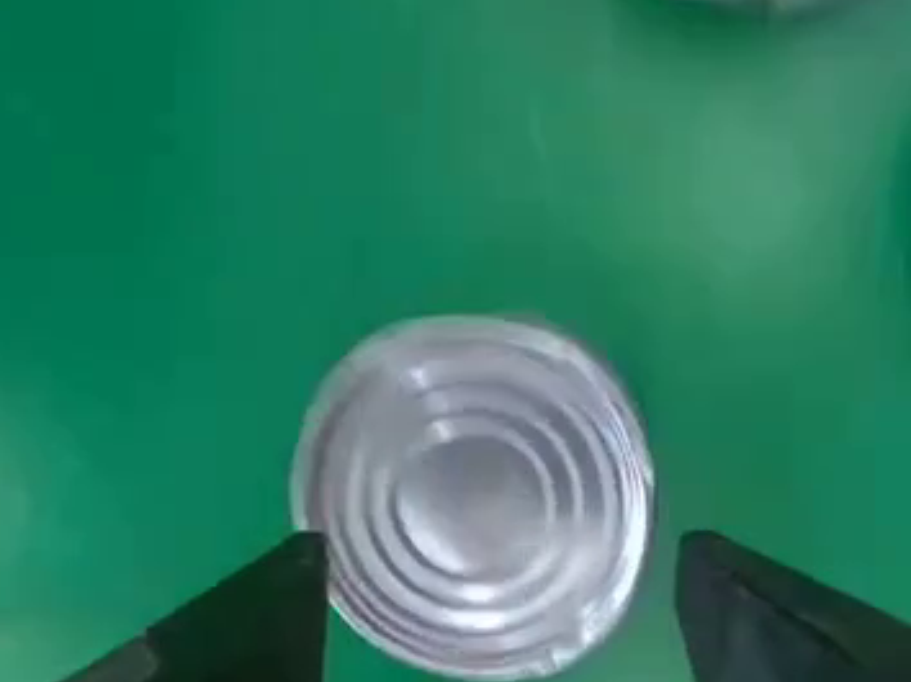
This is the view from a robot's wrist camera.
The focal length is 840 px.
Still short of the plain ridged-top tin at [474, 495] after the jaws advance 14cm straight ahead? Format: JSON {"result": false}
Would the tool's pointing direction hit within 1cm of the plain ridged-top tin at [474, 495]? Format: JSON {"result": false}
